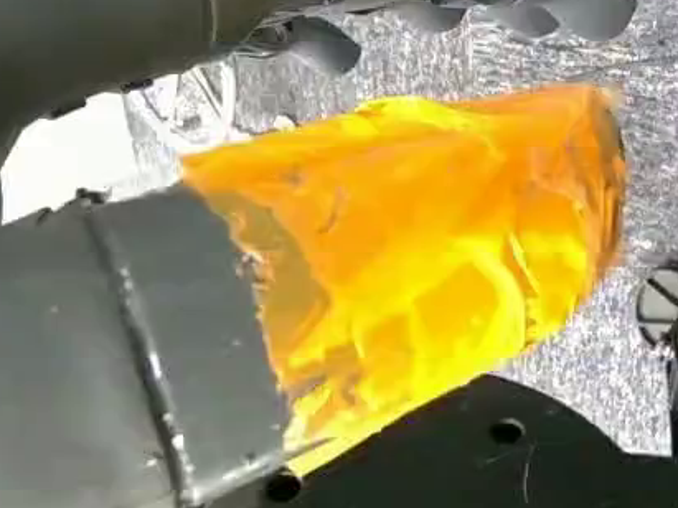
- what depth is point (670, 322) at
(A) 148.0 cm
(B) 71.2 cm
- B
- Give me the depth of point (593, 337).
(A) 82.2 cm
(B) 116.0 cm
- A
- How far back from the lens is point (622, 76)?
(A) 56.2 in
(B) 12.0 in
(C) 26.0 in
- C
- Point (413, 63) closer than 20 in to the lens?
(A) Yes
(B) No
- B
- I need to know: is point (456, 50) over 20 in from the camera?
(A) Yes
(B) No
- A
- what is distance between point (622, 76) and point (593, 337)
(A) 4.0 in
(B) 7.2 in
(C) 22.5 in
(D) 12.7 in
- D
